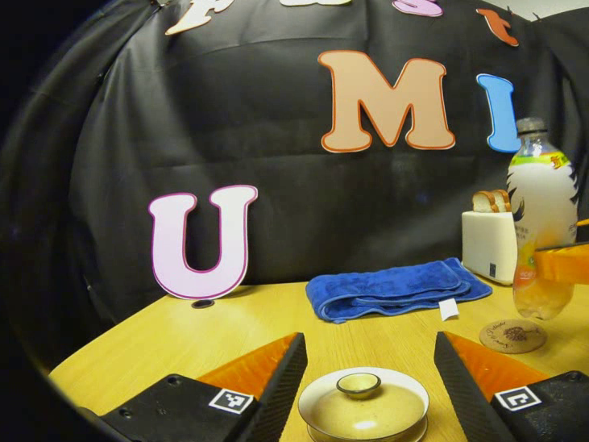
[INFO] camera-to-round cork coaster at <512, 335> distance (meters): 0.18
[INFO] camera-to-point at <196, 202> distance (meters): 0.61
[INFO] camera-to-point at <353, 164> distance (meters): 0.57
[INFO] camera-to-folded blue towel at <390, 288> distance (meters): 0.40
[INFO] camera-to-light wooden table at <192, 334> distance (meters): 0.36
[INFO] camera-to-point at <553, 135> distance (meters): 0.49
